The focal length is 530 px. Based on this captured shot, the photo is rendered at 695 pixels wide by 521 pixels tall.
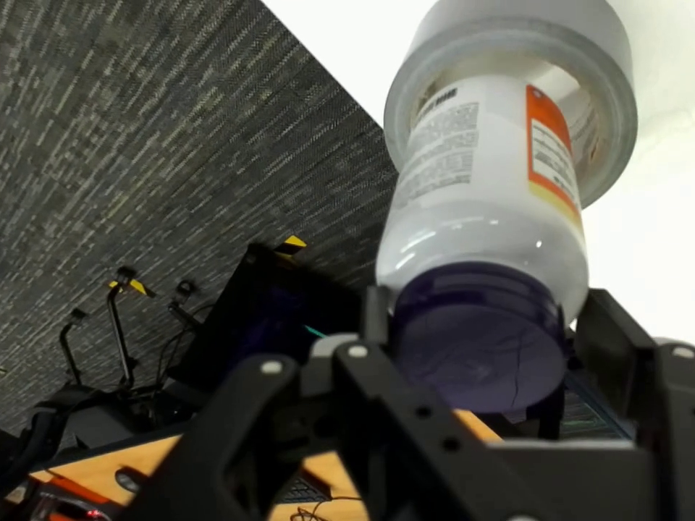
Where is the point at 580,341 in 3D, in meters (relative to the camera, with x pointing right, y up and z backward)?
(0.073, -0.025, -0.160)

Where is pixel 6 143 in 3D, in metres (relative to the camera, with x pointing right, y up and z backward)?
(-1.060, 0.365, -1.752)

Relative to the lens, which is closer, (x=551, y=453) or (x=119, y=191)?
(x=551, y=453)

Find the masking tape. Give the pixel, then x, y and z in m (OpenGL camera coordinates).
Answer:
(599,44), at (0.090, 0.077, -0.183)

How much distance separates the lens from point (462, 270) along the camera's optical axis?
0.138m

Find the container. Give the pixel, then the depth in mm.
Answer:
(484,195), 143 mm

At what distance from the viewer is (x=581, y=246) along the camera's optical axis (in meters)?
0.145

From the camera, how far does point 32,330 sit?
2.847 metres

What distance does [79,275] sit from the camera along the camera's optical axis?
7.364 feet

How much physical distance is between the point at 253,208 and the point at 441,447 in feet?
5.036

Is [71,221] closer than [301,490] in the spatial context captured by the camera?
No

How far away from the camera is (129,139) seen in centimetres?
154.9

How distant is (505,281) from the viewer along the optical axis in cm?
13.3

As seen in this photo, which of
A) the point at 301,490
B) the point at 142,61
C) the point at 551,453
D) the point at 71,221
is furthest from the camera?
the point at 71,221

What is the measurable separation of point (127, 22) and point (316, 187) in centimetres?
56.9

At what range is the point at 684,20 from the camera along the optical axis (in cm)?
20.7

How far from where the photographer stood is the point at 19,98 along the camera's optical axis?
1.578m

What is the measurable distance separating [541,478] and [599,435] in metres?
1.958

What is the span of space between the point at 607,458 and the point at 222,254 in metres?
1.775
